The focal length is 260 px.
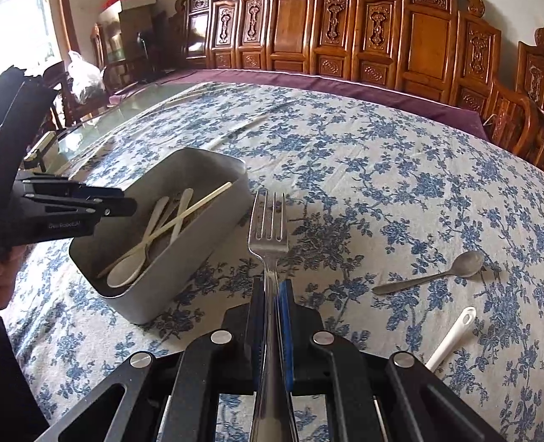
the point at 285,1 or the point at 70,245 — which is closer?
the point at 70,245

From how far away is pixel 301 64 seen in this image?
3.833 ft

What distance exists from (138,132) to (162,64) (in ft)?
4.805

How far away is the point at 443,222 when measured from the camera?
0.274 meters

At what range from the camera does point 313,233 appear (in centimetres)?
27.9

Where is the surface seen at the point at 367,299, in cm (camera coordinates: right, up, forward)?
(8.8, -7.2, 21.8)

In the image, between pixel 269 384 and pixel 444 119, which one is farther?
pixel 444 119

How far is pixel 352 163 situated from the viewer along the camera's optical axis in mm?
367

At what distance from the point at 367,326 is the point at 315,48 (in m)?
1.312

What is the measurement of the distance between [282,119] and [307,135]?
8.5 cm

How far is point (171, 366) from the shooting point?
2.78 inches

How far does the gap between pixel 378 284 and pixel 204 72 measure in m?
1.610

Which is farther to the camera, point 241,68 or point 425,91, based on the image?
point 241,68

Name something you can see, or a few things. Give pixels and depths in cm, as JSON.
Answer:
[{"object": "white plastic spoon", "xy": [451, 337], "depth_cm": 17.4}, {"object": "metal spoon", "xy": [466, 264], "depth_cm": 21.8}, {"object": "metal fork", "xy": [269, 243], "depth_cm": 14.9}]

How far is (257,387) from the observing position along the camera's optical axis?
0.064 m

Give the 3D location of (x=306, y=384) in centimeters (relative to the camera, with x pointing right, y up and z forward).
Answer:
(1.0, -4.8, 6.5)

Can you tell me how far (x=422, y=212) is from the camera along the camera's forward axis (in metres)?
0.289

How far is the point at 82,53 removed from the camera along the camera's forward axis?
1.316 m
